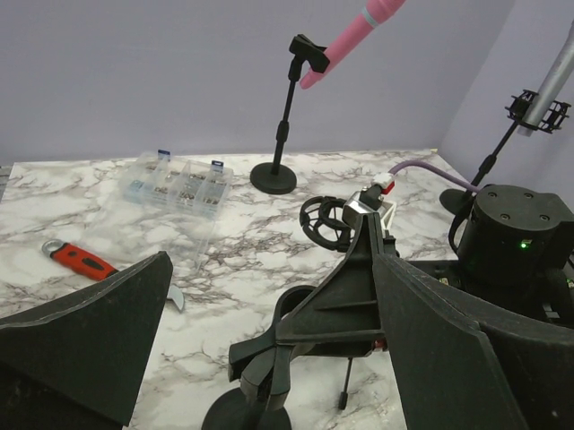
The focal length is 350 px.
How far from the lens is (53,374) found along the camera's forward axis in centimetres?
7.5

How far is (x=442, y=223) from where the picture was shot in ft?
2.71

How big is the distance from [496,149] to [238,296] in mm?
662

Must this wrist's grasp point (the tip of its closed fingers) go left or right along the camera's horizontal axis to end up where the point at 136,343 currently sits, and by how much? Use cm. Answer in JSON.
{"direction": "left", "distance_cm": 4.5}

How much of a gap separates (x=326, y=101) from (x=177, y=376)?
0.70 m

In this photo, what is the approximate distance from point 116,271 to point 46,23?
1.440 ft

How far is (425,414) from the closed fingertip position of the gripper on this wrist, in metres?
0.08

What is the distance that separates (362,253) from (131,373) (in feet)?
0.67

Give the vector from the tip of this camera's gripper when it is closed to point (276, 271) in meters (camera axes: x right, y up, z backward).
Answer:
(-0.016, -0.075, -0.475)

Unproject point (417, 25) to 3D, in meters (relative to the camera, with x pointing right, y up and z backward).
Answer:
(0.302, 0.458, -0.821)

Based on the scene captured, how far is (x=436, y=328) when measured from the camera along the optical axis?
3.45 inches

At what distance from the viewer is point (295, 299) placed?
31.2 centimetres

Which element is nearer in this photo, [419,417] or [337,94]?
[419,417]

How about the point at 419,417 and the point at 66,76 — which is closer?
the point at 419,417

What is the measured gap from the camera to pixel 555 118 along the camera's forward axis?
658mm

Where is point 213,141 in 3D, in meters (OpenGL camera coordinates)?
(-0.185, 0.187, -0.848)

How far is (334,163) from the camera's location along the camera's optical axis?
3.084ft

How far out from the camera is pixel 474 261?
0.28m

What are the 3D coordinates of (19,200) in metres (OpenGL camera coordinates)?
(-0.495, 0.035, -0.636)

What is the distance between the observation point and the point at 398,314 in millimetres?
117

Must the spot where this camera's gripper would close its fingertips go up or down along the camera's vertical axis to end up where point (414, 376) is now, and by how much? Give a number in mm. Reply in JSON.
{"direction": "down", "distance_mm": 28}

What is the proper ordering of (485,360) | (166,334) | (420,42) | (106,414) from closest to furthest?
(485,360) < (106,414) < (166,334) < (420,42)

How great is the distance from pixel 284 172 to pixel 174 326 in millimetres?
446

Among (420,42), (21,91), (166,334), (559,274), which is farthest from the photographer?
(420,42)

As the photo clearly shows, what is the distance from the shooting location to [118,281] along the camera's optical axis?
0.357ft

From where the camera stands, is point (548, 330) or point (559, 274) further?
point (559, 274)

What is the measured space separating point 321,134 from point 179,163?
1.256 feet
